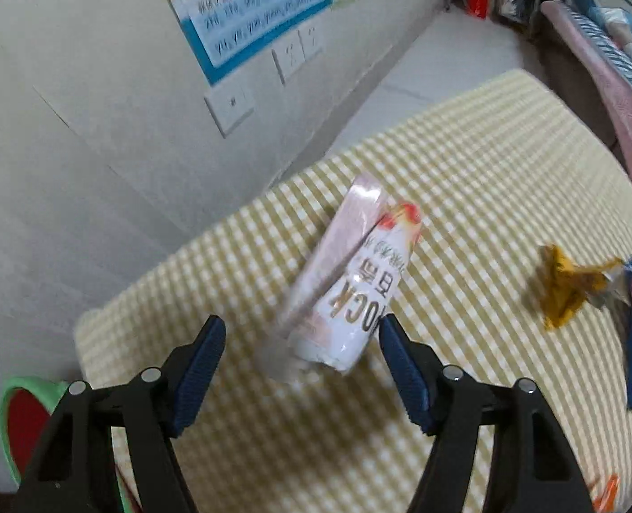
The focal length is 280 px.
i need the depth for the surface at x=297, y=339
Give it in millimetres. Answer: 108 millimetres, roughly.
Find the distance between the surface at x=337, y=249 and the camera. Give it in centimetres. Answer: Maybe 12.9 centimetres.
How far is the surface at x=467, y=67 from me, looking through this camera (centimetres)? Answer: Depth: 90.5 centimetres.
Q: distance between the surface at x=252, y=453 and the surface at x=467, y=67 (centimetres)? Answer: Estimated: 144.5 centimetres.
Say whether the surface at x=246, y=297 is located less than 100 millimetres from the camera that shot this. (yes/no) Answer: No
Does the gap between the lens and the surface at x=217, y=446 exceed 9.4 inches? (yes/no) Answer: No
